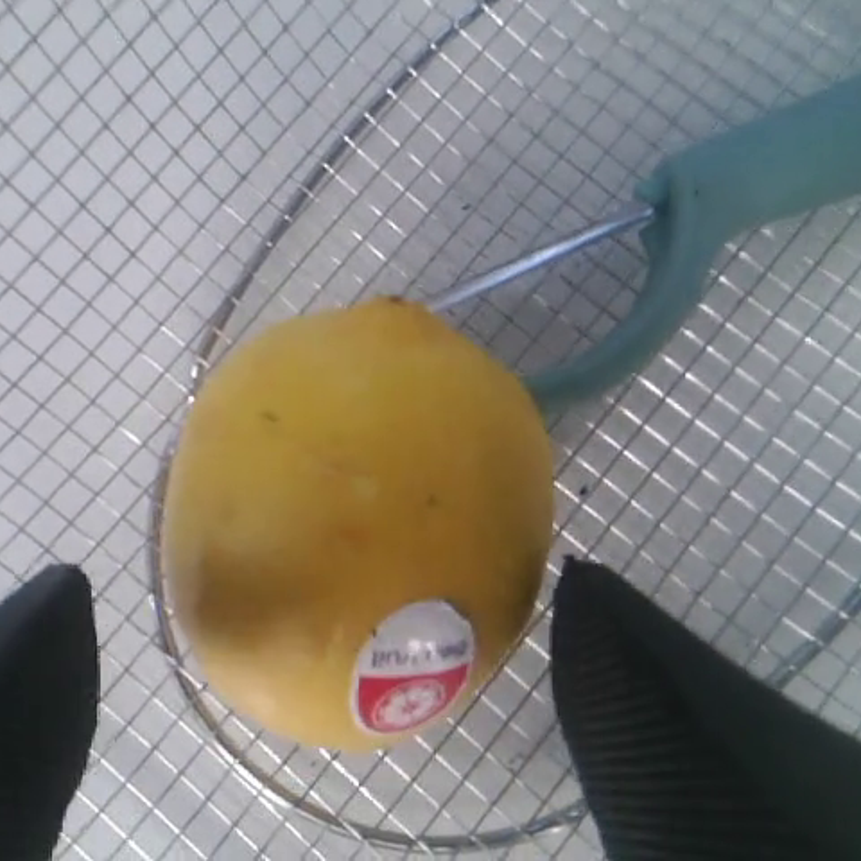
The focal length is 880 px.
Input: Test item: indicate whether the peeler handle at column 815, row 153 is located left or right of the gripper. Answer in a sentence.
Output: The lateral correction needed for the peeler handle at column 815, row 153 is to the right.
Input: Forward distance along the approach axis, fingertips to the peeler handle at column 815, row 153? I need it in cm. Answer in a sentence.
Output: In the gripper's forward direction, the gap from the tips to the peeler handle at column 815, row 153 measures 6.0cm.
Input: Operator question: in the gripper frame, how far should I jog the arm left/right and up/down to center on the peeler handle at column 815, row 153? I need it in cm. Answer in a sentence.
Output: To line the gripper up with the peeler handle at column 815, row 153 in its own frame, it should move 8.6cm right and 5.6cm up.
